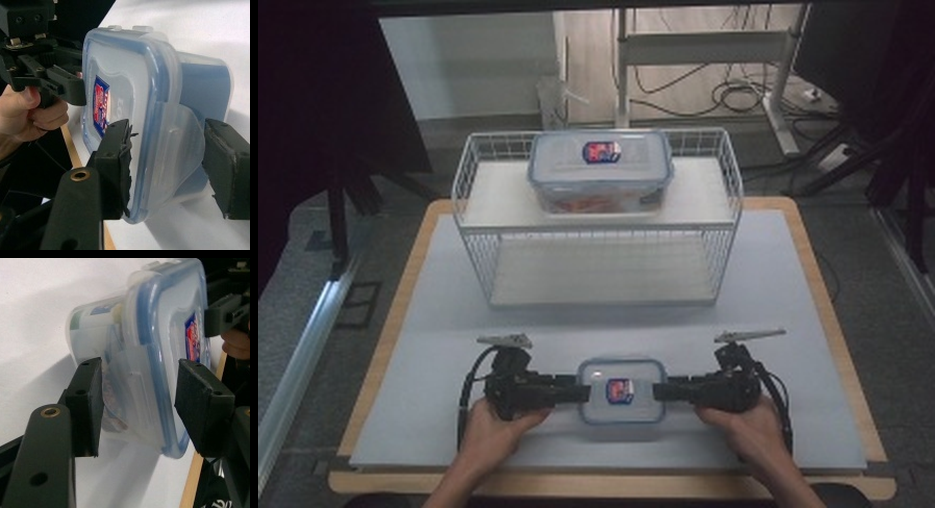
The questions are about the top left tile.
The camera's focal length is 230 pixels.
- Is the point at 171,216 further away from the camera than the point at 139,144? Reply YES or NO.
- YES
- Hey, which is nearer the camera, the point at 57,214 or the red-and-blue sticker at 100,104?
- the point at 57,214
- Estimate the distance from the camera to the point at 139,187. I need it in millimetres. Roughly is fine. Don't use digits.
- ninety millimetres
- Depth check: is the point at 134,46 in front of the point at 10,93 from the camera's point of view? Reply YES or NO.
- YES
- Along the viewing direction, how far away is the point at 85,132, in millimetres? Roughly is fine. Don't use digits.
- two hundred nine millimetres
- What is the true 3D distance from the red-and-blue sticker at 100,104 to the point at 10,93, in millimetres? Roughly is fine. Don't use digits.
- one hundred thirty-seven millimetres
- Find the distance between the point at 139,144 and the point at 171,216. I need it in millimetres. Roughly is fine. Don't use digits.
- eighty-two millimetres
